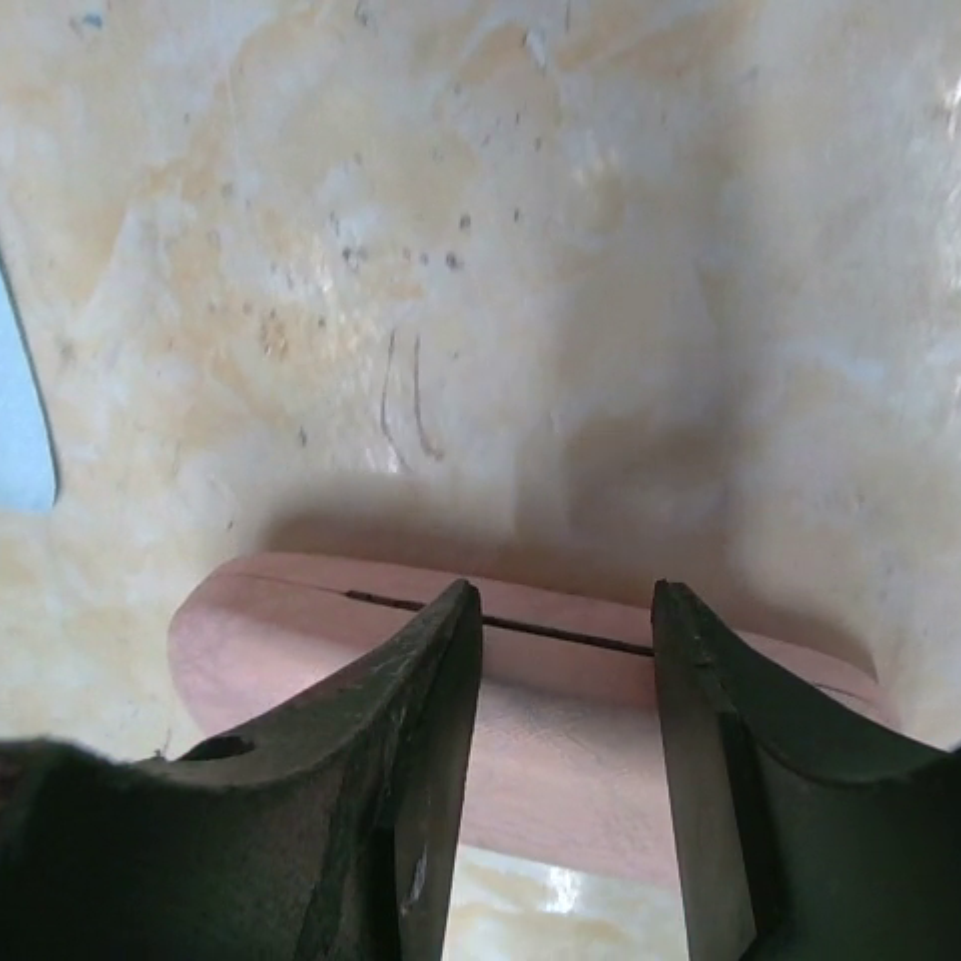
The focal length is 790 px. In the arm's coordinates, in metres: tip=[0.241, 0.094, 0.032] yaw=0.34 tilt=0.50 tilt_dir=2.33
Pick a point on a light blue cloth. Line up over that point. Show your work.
Light blue cloth: pixel (1, 451)
Going straight down, the gripper lands at: (594, 539)
Gap right in the image ≈ -0.148 m
Gap up in the image ≈ 0.007 m
Image right, in the arm's axes = (cos(yaw), sin(yaw)) = (cos(0.34), sin(0.34)) = (0.943, 0.333)
Image up, in the arm's axes = (-sin(yaw), cos(yaw)) = (-0.333, 0.943)
Move = gap right × image right + gap up × image up = -0.148 × (0.943, 0.333) + 0.007 × (-0.333, 0.943) = (-0.142, -0.043) m
Target = tip + move = (0.241, 0.094) + (-0.142, -0.043) = (0.099, 0.051) m
Length of the move = √((-0.142)² + (-0.043)²) = 0.148 m
Lined up before moving (within 0.02 m)? 0.148 ≥ 0.02, so no
